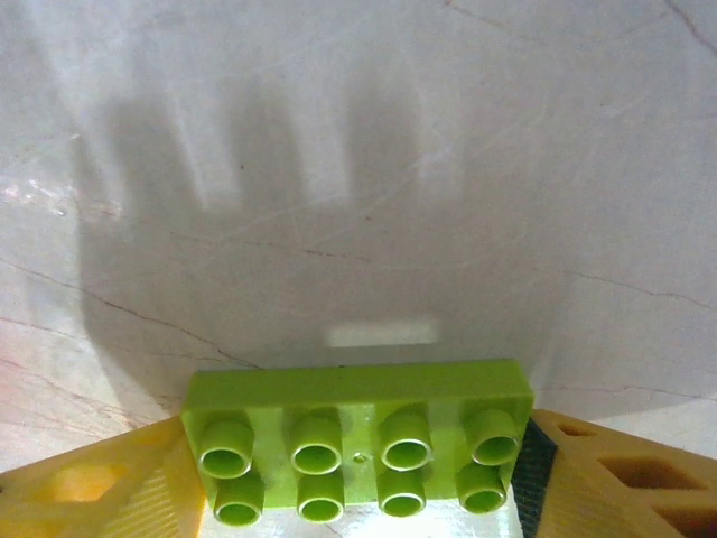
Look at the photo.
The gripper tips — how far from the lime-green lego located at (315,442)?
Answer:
1.8 centimeters
